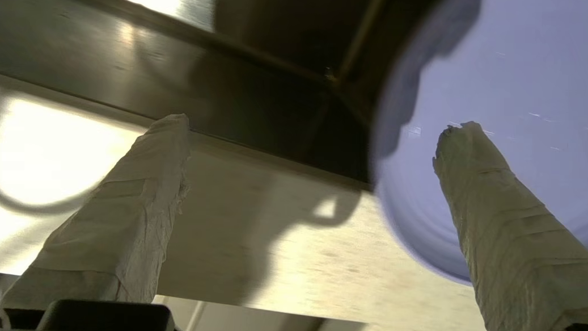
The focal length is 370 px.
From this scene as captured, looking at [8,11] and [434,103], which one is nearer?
[434,103]

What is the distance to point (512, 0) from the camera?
0.176m

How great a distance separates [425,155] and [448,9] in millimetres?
77

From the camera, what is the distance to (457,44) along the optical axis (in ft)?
0.595

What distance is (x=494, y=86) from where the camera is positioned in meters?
0.200

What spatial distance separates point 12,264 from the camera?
0.601 feet

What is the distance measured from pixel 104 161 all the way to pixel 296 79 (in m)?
0.242

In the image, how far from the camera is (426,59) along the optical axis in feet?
0.585

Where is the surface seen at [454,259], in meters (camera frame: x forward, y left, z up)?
(0.234, -0.101, -0.059)

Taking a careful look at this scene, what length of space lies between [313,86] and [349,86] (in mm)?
37

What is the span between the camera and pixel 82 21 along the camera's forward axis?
31.3 cm

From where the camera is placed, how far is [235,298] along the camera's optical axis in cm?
23.3

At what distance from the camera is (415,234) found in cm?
22.1

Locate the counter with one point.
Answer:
(283, 252)

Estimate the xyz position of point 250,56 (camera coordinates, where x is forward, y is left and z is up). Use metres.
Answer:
(0.360, 0.043, 0.108)

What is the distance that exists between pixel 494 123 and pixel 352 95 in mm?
176

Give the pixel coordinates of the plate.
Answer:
(539,83)
